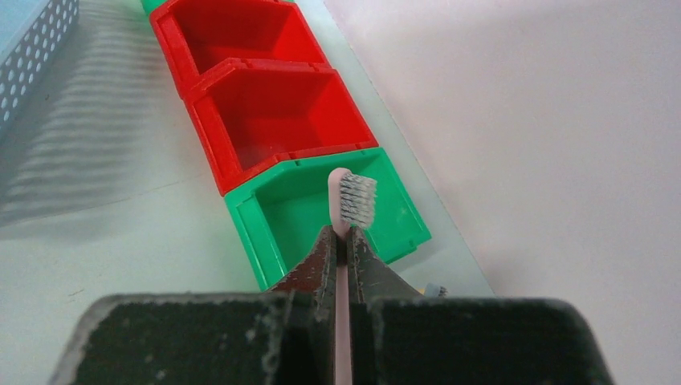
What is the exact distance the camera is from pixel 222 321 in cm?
3.3

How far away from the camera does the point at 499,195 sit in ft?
1.646

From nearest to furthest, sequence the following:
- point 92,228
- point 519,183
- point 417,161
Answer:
point 92,228, point 519,183, point 417,161

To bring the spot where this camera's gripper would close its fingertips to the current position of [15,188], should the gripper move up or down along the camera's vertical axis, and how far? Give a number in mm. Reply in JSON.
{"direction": "up", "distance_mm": 22}

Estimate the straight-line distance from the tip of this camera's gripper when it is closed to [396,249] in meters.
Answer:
0.199

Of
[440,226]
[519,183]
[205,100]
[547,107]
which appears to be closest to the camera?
[205,100]

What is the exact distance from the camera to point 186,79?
0.361 metres

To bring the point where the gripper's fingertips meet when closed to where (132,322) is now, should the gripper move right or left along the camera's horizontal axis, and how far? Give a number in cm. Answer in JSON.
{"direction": "left", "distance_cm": 1.9}

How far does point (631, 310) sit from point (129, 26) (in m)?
0.687

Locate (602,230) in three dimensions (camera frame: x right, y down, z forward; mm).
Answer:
(316, 44, 416)

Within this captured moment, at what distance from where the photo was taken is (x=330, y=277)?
0.091 m

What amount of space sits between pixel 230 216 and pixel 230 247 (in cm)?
3.3

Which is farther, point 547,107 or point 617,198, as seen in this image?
point 547,107

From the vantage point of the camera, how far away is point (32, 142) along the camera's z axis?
290 millimetres

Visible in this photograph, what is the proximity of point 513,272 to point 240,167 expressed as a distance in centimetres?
41.6

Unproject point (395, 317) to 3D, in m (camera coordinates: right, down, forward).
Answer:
(0.005, 0.012, 0.033)

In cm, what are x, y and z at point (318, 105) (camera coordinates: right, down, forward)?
(-3.3, -11.7, 45.7)

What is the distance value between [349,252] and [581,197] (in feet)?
1.420

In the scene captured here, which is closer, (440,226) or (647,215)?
(647,215)

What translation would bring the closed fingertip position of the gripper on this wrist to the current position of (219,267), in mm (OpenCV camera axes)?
(-114, 51, 170)

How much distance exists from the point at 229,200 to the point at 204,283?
7.8cm

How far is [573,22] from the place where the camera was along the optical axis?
1.324 feet

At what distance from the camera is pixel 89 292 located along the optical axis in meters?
0.259

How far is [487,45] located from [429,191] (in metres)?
0.228

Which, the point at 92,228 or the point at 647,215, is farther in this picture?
the point at 647,215

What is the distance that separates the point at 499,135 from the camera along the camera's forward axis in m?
0.489

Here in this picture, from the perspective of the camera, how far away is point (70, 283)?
256mm
